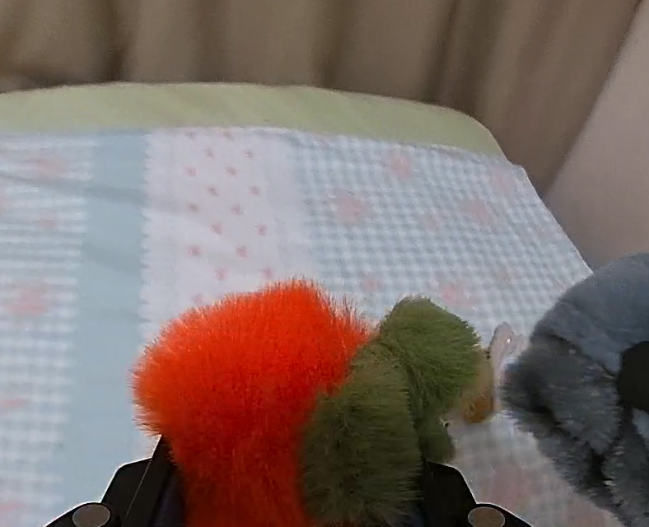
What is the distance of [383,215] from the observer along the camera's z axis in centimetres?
51.9

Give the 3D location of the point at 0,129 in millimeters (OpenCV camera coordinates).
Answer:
(-387, -171, 510)

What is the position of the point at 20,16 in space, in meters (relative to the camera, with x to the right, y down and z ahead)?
(-0.379, -0.327, 0.509)

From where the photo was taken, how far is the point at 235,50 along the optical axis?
0.659 metres

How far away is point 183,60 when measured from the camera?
0.634m

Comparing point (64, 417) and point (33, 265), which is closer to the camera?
point (64, 417)

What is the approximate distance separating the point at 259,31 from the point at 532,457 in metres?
0.603

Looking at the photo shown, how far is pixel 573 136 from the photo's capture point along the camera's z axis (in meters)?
0.864

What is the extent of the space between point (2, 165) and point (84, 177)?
10.9cm

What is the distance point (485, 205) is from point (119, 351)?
1.366 feet

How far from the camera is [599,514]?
356 millimetres

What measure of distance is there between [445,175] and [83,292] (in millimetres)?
407

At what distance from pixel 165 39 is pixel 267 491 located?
646 mm

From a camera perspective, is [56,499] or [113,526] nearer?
[113,526]

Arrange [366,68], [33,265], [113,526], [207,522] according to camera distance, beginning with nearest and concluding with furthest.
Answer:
1. [113,526]
2. [207,522]
3. [33,265]
4. [366,68]

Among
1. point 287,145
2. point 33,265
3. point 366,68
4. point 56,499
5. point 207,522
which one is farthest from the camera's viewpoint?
point 366,68

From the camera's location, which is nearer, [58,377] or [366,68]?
[58,377]

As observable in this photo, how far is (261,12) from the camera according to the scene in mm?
619

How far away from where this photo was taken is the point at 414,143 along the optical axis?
608mm

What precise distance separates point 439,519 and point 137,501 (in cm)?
5.2

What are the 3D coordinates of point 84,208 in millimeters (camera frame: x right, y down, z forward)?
(-233, -57, 457)

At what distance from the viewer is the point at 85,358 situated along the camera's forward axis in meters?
0.368

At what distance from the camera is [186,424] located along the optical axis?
0.096 metres
